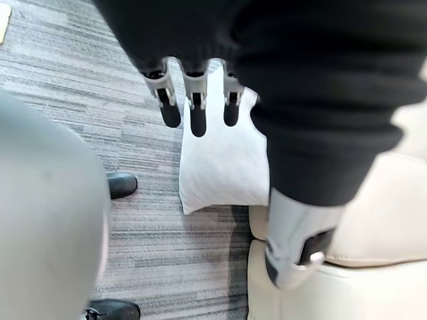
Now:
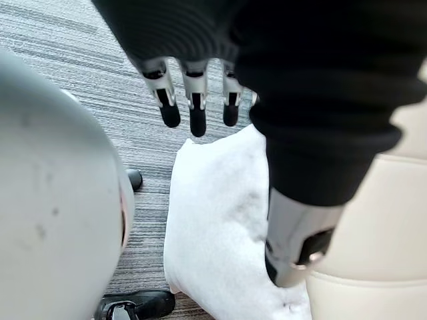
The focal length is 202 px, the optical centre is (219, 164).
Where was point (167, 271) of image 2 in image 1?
[183, 186]
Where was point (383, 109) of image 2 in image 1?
on the gripper
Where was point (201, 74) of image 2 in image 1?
on the gripper
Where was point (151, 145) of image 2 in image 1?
hidden
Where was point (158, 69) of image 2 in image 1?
on the gripper
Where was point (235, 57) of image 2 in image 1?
on the gripper
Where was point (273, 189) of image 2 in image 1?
on the gripper
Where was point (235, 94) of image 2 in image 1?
on the gripper
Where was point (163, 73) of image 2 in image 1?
on the gripper
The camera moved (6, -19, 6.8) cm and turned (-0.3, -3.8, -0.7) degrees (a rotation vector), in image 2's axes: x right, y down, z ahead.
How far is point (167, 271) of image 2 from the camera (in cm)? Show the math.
Match in image 1: (183, 186)
Lens distortion: small
Corrected for the turn = (183, 186) rotated by (0.3, 3.8, 0.7) degrees = (196, 184)
Shift in y = 184 − 271 = -87 px
Pixels from centre = 184 − 164 = 20 px
Depth = (focal length × move down − pixels from centre × move ahead) ÷ shift = (202 × (-19) − 20 × 6.8) ÷ (-87) = (-3838 − 136) ÷ (-87) = -3974 ÷ (-87) = 45.7 cm
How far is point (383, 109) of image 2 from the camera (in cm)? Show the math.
Match in image 1: it moves with the camera, so can't triangulate
Estimated depth ≈ 5.0 cm
